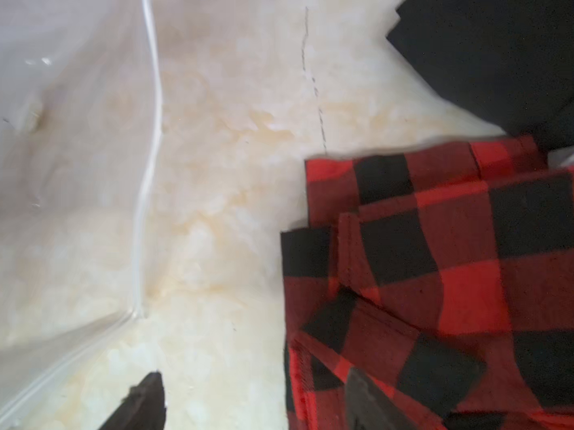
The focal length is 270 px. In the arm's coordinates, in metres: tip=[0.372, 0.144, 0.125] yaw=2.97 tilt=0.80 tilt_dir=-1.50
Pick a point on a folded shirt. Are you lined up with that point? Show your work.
Folded shirt: pixel (469, 273)
Spot straight below the gripper: (287, 363)
Gap right in the image: about 0.113 m
Gap up in the image: about 0.052 m
Image right, in the arm's axes = (cos(yaw), sin(yaw)) = (cos(2.97), sin(2.97)) = (-0.985, 0.171)
Image up, in the arm's axes = (-sin(yaw), cos(yaw)) = (-0.171, -0.985)
Move = gap right * image right + gap up * image up = 0.113 * (-0.985, 0.171) + 0.052 * (-0.171, -0.985) = (-0.120, -0.032) m
New position = tip + move = (0.372, 0.144) + (-0.120, -0.032) = (0.252, 0.112) m
Distance to move = sqrt((-0.120)^2 + (-0.032)^2) = 0.124 m
Lined up (within 0.02 m)? 0.124 >= 0.02, so no
